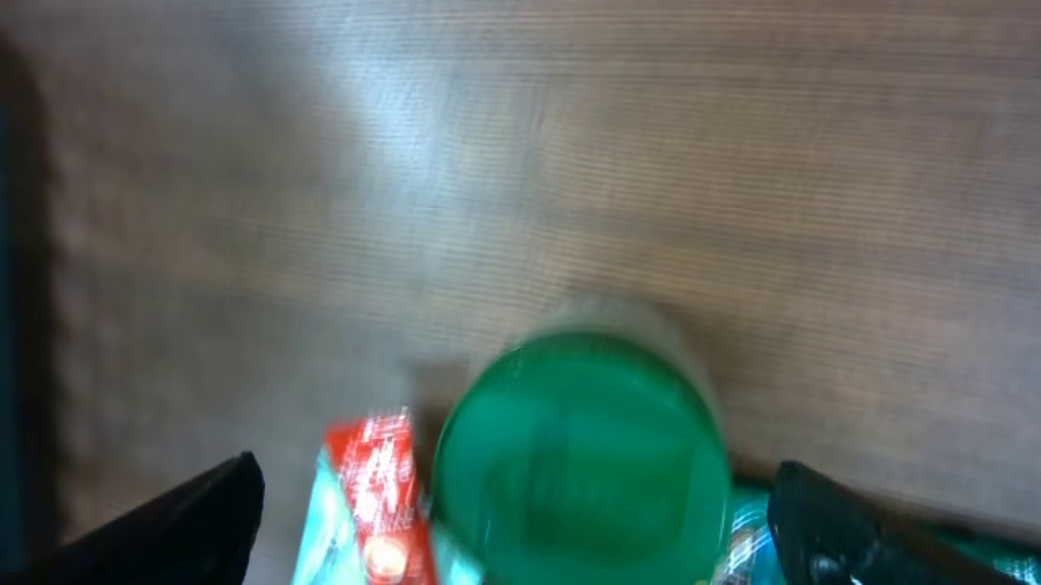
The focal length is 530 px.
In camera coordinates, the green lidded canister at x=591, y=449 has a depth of 11.3 cm.
